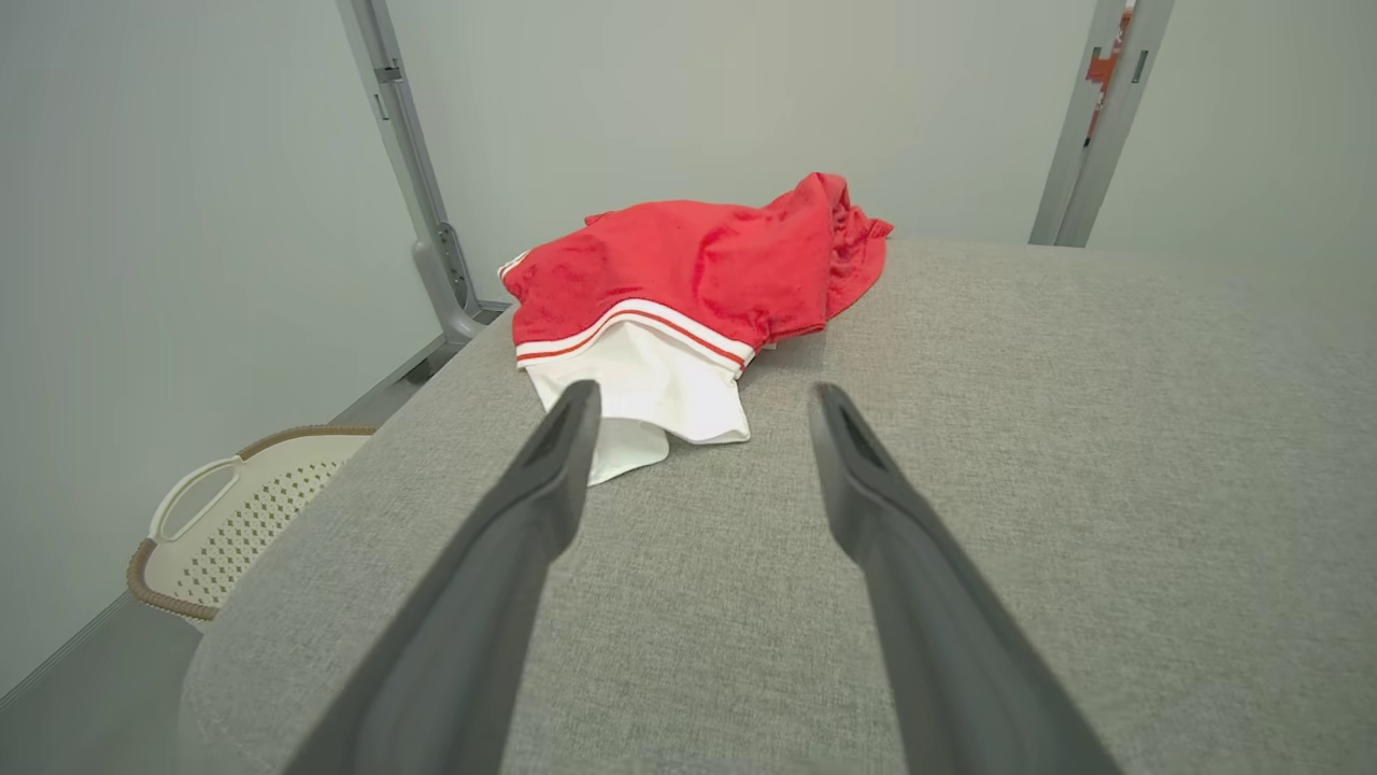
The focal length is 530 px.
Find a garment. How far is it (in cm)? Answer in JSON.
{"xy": [681, 283], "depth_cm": 31.4}
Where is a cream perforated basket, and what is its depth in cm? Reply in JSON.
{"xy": [188, 563], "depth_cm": 54.2}
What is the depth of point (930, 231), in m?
0.75
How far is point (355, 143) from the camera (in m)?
0.73
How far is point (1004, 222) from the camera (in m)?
0.72
